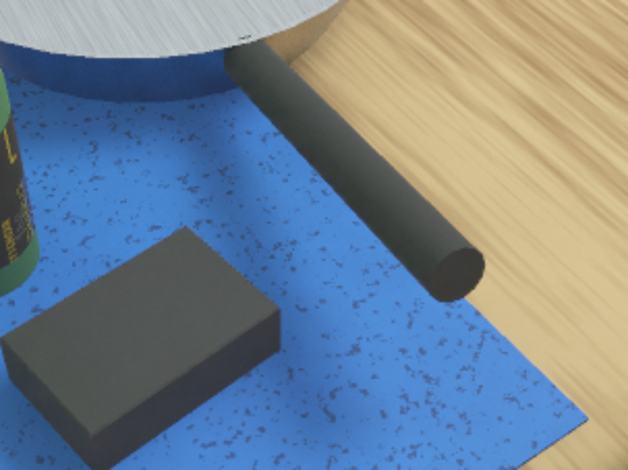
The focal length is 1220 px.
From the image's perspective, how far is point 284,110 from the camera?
1.569 feet

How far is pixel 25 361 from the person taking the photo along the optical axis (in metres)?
0.424

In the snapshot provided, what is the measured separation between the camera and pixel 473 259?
401 mm

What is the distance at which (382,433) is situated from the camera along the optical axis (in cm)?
43.7

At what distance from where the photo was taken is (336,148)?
450 mm

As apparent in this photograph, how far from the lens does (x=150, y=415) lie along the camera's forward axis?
0.423m

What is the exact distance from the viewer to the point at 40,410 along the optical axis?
0.438 m
